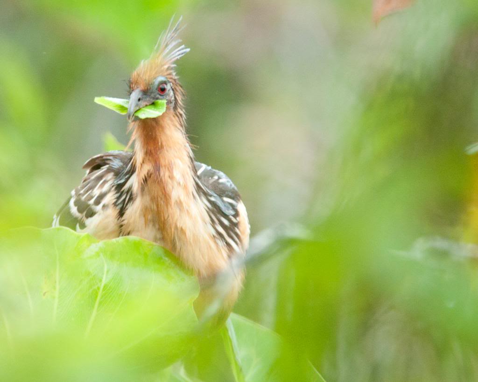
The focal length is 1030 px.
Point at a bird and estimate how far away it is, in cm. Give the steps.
Location: (162, 183)
Endpoints: (131, 75), (203, 309)
Span in the image = √((203 − 131)² + (309 − 75)²) = 245 px
Physical span ≈ 26.0 cm
Depth = focal length × physical span / span in the image = 1030 × 26.0 / 245 = 109.3 cm
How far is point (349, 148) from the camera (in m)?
0.570
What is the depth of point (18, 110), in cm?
78.3
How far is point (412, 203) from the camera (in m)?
0.548
